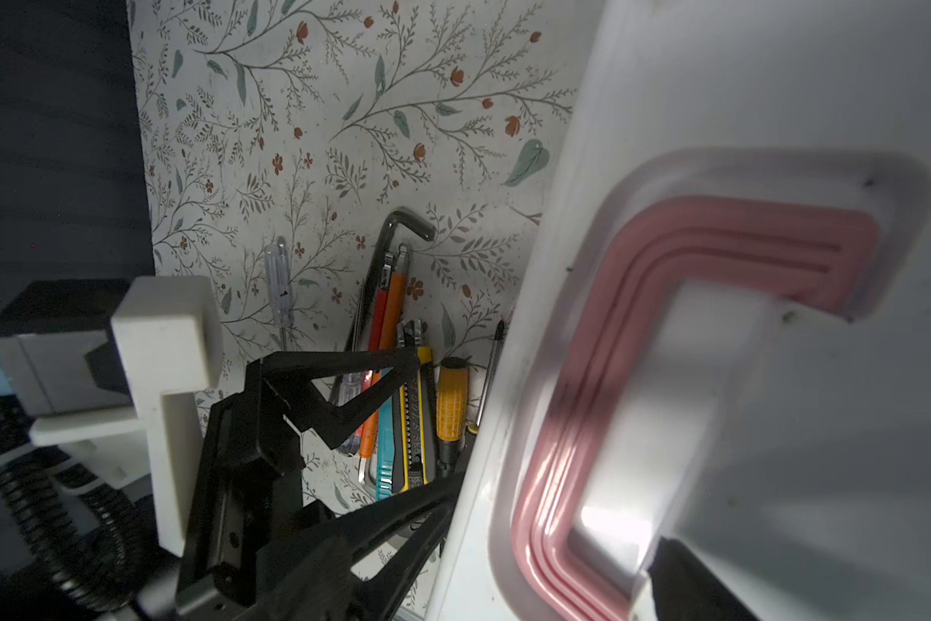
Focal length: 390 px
- remaining TCP advance to the pink latch: 0.017 meters
- L/R of the pink latch w.r.t. gripper: right
- Aim at the pink latch image vertical direction: up
